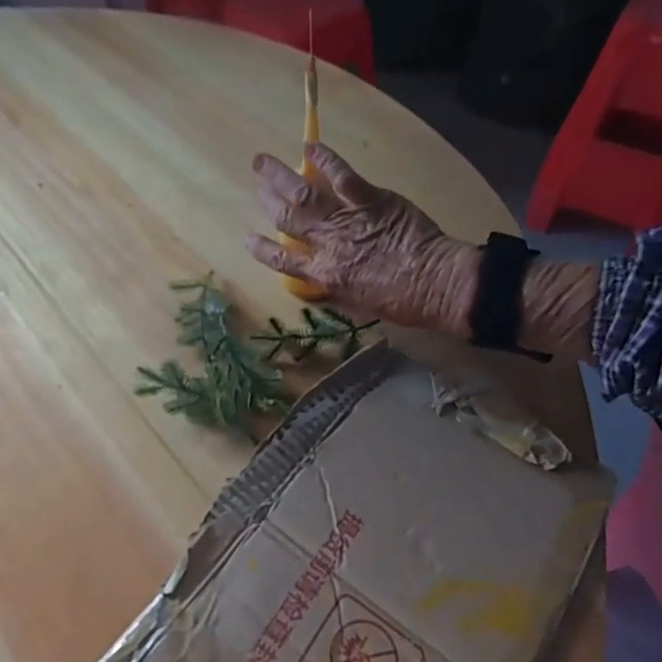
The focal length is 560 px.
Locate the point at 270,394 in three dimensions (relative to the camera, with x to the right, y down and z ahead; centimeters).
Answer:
(-4.2, 4.4, 38.2)

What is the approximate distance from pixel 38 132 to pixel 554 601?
0.63 metres

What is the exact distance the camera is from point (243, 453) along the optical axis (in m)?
0.37

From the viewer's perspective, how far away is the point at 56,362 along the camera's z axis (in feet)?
1.37

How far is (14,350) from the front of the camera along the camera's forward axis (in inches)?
16.64

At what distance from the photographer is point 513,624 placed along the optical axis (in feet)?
1.01

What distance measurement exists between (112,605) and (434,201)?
42.3cm

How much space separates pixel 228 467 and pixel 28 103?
512 mm

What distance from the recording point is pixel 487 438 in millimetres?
372

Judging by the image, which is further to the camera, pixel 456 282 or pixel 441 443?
pixel 441 443

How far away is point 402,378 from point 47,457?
247 mm

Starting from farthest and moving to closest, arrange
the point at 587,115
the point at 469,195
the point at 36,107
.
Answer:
the point at 587,115
the point at 36,107
the point at 469,195

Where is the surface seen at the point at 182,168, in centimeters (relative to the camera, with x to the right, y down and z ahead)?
(-15.1, -16.5, 56.9)

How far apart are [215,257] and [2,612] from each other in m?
0.29

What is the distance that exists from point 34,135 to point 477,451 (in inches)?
21.69

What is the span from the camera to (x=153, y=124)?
621 mm

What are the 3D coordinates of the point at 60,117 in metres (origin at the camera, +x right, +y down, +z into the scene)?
(-0.297, -0.234, 0.616)

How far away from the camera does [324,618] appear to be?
1.007 feet

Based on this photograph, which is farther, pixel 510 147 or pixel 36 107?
pixel 510 147

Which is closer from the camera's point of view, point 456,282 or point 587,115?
point 456,282

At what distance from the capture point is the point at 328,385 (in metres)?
0.39

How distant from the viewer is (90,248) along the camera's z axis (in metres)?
0.49

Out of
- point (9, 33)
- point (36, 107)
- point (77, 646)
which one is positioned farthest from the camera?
point (9, 33)
